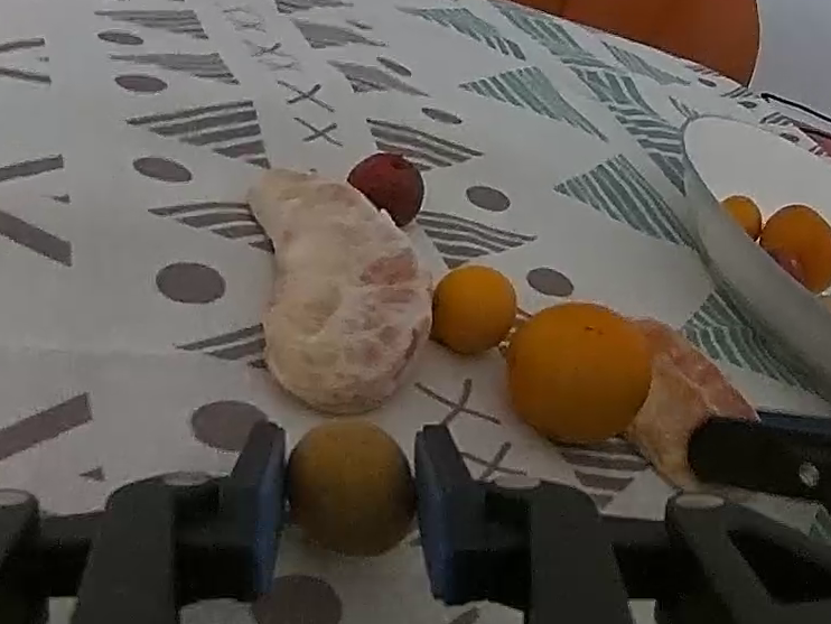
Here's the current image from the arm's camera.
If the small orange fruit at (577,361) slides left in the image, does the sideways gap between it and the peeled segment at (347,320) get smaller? yes
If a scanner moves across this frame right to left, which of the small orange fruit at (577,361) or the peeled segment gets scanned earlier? the small orange fruit
